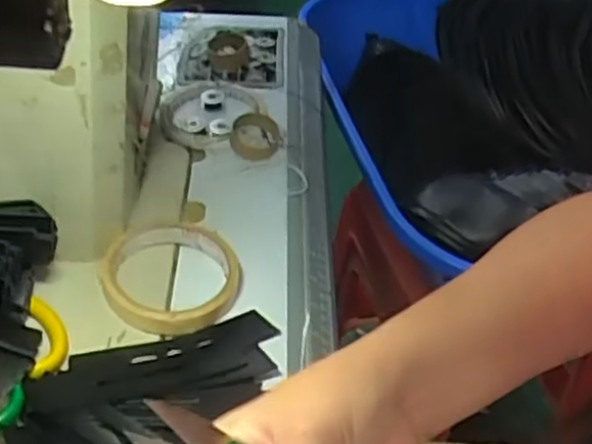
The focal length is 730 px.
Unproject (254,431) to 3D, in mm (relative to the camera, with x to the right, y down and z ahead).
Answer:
(-16, 81, 285)

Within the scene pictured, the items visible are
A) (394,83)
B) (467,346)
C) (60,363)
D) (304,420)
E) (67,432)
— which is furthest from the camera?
(394,83)

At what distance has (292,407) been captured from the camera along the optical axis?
0.947 ft

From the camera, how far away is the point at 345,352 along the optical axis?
317 mm

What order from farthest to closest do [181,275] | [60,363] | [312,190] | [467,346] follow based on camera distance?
[312,190], [181,275], [60,363], [467,346]

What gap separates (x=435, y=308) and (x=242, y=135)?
12.83 inches

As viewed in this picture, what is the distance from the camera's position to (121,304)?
47.0 cm

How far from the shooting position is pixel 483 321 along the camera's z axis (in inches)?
13.38

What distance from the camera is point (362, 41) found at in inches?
43.32

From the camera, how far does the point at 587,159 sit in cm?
75.1

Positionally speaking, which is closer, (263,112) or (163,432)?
(163,432)

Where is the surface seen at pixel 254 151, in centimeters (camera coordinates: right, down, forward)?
(-3.5, -5.9, 62.4)

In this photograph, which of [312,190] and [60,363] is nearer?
[60,363]

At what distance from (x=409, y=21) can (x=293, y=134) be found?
0.563 meters

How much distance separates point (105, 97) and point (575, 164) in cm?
51.7

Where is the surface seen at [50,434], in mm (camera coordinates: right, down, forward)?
(-132, 115, 402)

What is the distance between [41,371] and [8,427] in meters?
0.039

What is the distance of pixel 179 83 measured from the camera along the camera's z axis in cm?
70.9

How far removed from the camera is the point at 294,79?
0.719 meters

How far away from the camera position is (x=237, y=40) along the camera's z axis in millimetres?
749

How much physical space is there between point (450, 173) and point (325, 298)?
0.947 feet

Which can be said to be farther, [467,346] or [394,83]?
[394,83]

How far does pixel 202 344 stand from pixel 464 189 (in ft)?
1.200
